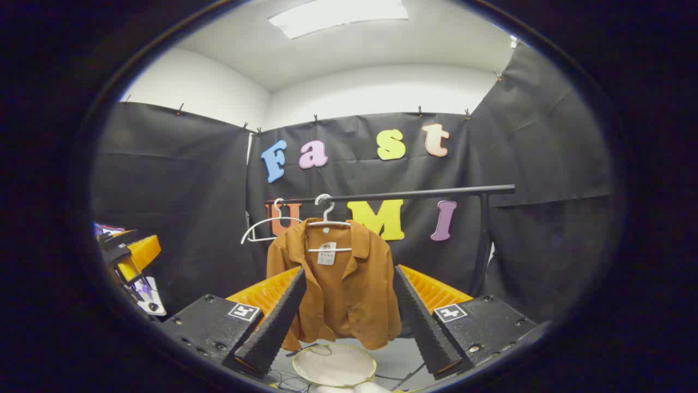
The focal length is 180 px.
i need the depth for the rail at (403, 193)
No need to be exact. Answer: ~39 cm
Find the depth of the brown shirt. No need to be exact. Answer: ~54 cm
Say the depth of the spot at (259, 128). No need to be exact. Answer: ~135 cm
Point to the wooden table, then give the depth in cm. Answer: Not in view
